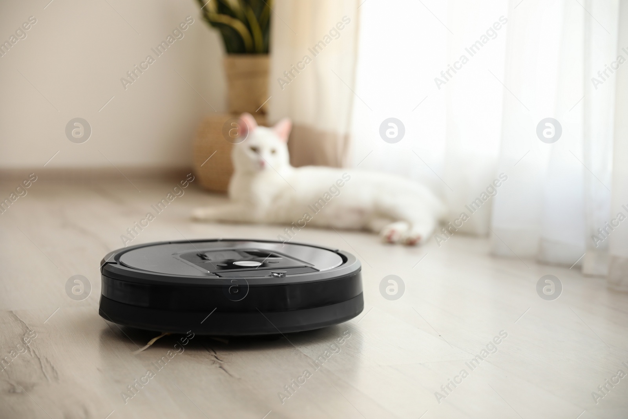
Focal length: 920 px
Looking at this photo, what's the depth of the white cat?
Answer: 6.5 ft
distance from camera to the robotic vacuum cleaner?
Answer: 4.1 ft
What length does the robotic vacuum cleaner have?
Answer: 1.2 ft
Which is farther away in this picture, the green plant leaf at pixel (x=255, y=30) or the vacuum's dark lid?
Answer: the green plant leaf
